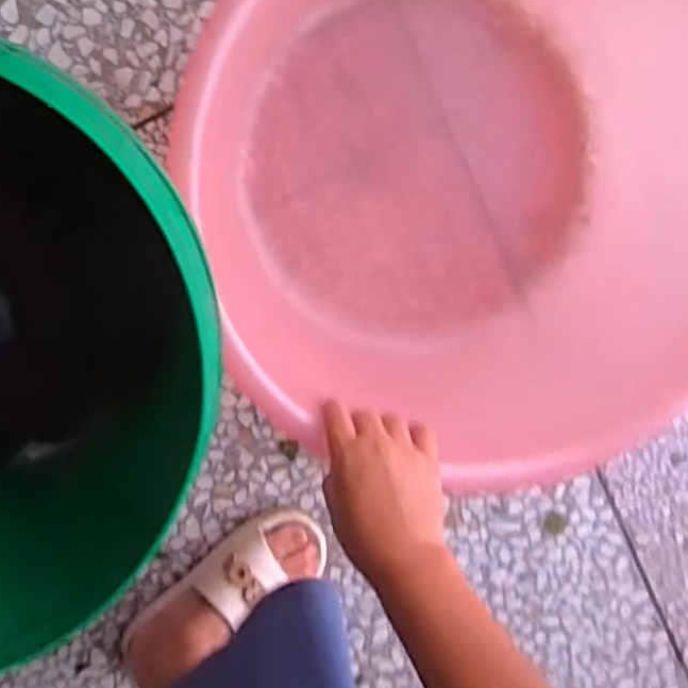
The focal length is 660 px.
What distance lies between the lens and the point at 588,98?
699 millimetres

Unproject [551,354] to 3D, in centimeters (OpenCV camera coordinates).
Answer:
(19.2, -0.3, 72.7)

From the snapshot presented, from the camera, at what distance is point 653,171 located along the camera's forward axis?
659 mm

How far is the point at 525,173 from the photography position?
0.727 meters

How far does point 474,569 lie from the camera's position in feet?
2.809

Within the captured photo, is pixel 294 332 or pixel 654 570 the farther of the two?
pixel 654 570

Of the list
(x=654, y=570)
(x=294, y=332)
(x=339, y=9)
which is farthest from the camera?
(x=654, y=570)

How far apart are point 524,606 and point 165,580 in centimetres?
41.4

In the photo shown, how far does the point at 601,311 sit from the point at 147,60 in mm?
496

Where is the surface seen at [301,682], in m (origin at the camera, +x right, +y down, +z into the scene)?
(-0.040, 0.224, 0.516)

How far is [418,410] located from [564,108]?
1.139ft

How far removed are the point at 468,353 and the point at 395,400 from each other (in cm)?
9.5

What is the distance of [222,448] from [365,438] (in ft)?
0.827

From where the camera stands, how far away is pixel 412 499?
505 millimetres

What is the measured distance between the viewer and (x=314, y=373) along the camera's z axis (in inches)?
27.28

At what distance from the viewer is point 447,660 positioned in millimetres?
438

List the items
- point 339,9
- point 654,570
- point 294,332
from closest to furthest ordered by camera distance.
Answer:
1. point 339,9
2. point 294,332
3. point 654,570

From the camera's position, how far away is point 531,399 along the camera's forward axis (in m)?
0.731

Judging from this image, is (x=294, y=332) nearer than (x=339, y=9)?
No

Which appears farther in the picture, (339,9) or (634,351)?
(634,351)

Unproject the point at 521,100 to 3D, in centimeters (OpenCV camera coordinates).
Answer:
(17.7, -26.1, 70.3)

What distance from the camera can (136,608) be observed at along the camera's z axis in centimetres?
75.5

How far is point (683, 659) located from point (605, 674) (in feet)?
0.307
